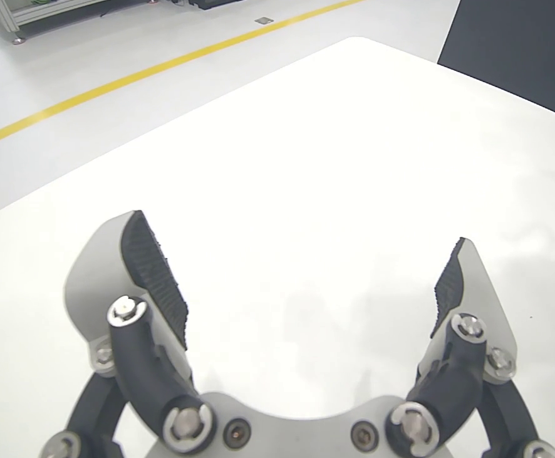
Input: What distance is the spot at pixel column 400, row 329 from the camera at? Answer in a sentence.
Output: The spot at pixel column 400, row 329 sits about 0.8 ft away.
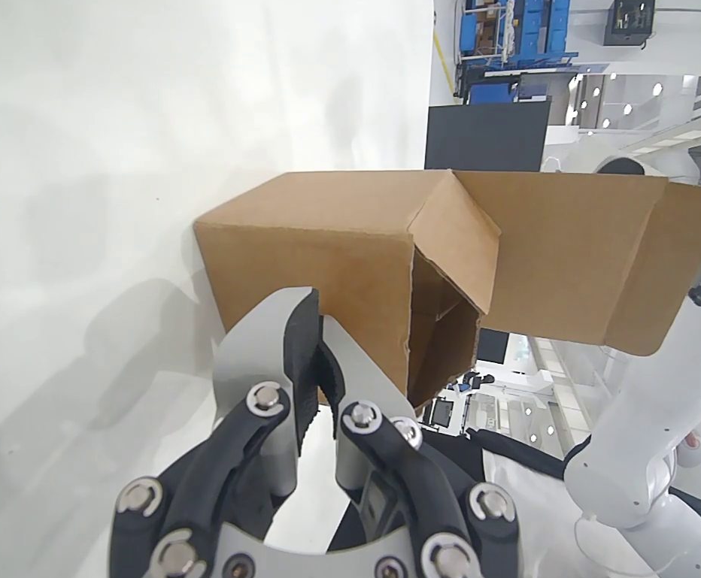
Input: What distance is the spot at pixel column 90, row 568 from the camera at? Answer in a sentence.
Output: The spot at pixel column 90, row 568 sits about 0.3 ft away.
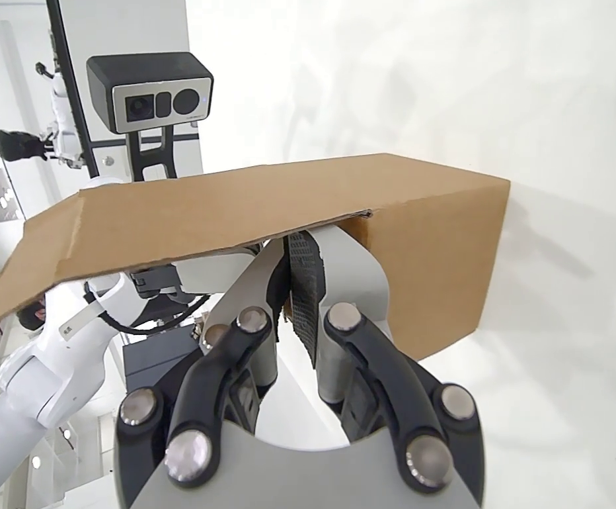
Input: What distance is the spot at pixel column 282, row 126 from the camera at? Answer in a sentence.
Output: The spot at pixel column 282, row 126 sits about 1.0 ft away.
